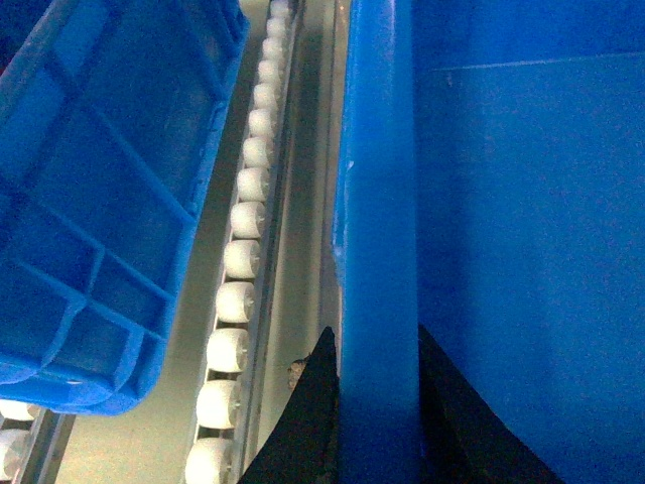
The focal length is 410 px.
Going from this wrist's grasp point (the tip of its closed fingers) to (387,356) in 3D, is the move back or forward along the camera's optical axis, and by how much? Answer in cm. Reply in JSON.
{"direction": "back", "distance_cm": 2.6}

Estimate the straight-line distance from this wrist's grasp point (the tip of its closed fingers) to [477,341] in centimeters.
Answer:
14.0

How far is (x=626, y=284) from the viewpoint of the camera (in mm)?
223

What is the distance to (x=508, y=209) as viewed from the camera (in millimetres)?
249

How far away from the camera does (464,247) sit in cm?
24.0

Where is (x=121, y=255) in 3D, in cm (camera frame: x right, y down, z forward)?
(-12.7, 0.2, 24.2)

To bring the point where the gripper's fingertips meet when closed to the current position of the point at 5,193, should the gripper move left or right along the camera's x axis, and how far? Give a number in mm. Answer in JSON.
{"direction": "left", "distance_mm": 147}

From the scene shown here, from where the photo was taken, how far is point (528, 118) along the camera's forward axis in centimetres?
26.6

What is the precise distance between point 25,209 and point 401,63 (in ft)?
0.571

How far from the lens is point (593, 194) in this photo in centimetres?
24.6

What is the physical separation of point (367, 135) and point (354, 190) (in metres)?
0.015

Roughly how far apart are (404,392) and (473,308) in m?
0.167

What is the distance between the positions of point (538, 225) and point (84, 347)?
0.881 feet

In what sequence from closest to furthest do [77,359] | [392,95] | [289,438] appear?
[289,438]
[392,95]
[77,359]

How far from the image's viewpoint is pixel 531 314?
0.736ft

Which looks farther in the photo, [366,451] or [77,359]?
[77,359]

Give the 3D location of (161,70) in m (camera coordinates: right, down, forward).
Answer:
(-0.125, -0.132, 0.293)

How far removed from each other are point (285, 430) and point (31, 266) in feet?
0.557

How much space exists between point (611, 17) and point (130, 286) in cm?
33.5

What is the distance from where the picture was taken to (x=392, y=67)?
100 millimetres

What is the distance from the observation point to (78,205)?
20.9cm

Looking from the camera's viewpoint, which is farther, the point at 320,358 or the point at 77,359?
the point at 77,359

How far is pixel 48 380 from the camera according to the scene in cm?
20.5

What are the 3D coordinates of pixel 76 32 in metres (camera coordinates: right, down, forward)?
(-0.134, -0.114, 0.210)

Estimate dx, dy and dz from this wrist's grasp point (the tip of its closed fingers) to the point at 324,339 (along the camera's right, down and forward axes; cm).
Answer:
(-1.1, -0.3, -0.8)

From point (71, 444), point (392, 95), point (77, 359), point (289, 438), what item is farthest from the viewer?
point (71, 444)

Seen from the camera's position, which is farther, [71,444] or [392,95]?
[71,444]
